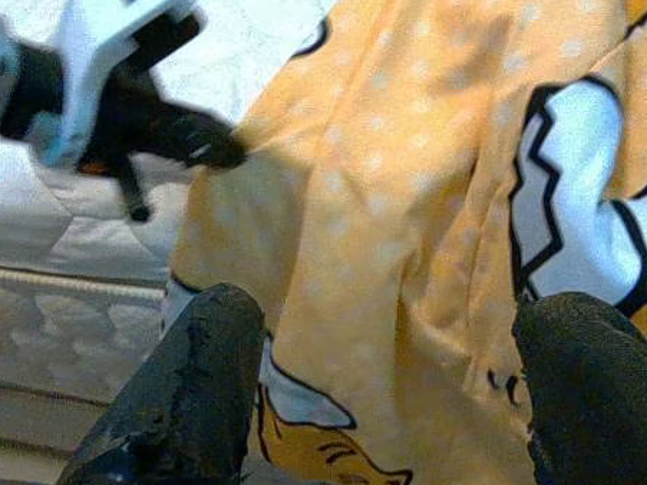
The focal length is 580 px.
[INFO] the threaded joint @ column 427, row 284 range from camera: Not in frame
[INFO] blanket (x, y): column 464, row 187
